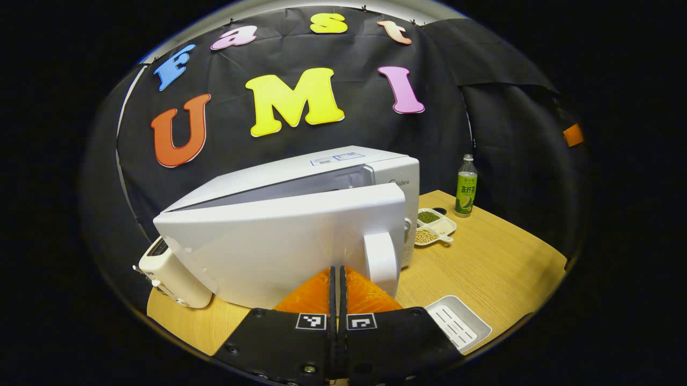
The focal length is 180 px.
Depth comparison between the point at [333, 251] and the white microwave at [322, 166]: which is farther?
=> the white microwave at [322, 166]
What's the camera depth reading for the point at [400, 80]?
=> 0.551 m
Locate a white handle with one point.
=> [381, 262]
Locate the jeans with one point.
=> no jeans visible
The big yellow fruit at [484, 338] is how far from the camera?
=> not in frame
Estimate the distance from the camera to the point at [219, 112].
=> 0.417 m
